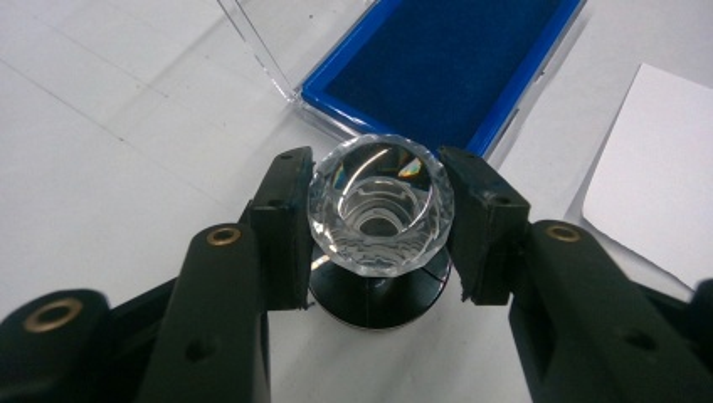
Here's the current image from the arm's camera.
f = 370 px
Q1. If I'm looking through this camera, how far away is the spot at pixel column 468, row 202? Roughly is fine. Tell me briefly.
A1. Looks like 9 cm.

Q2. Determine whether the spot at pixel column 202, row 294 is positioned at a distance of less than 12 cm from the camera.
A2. yes

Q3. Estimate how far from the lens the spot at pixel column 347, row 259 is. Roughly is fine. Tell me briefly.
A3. Roughly 9 cm.

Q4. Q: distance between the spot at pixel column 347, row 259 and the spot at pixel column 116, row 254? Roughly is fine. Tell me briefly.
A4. roughly 12 cm

